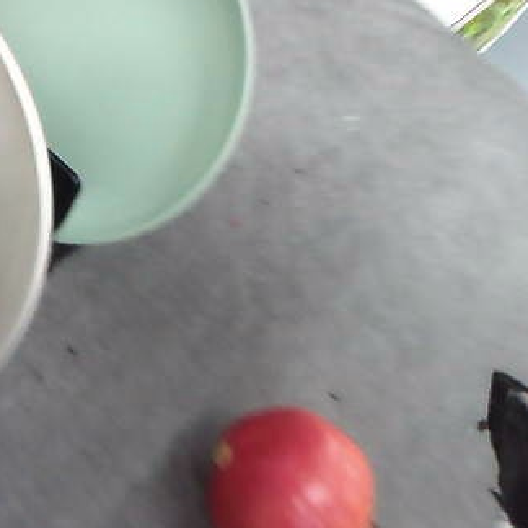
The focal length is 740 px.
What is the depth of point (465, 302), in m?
0.587
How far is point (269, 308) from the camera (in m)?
0.499
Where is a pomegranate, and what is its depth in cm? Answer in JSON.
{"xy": [292, 494], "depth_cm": 34.7}
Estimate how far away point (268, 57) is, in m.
0.672
